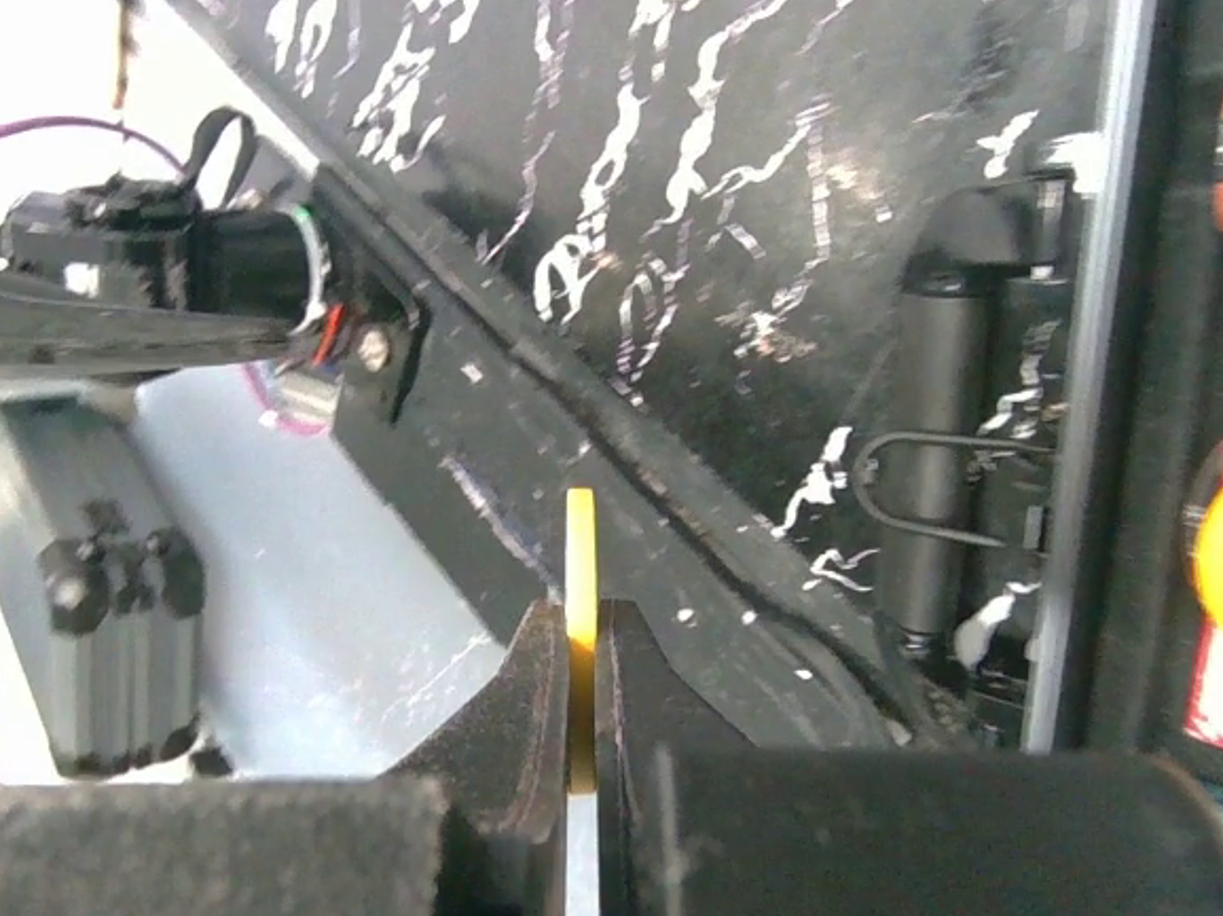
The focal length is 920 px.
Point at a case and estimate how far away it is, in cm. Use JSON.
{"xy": [85, 551], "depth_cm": 63.6}
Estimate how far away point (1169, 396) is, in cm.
17.4
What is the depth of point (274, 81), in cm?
49.3
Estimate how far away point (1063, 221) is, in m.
0.182
